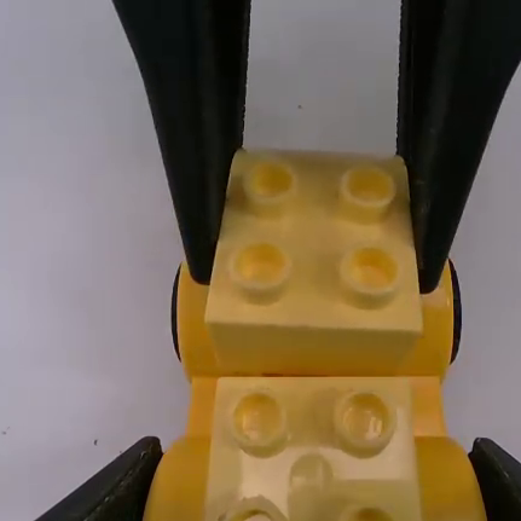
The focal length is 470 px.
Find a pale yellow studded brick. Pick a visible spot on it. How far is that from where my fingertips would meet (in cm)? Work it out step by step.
Where the fingertips would meet: at (311, 466), depth ≈ 9.5 cm
Pale yellow studded brick: at (311, 441), depth ≈ 7.4 cm
Forward = object depth − fingertip depth = 7.4 − 9.5 = -2.1 cm
Right of the fingertips ≈ 0.0 cm
Down from the fingertips ≈ -1.1 cm
Distance = √(forward² + right² + down²) = √((-2.1)² + 0.0² + (-1.1)²) = 2.4 cm
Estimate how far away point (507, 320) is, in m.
0.12
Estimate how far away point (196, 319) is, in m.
0.09
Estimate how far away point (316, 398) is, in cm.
7.7
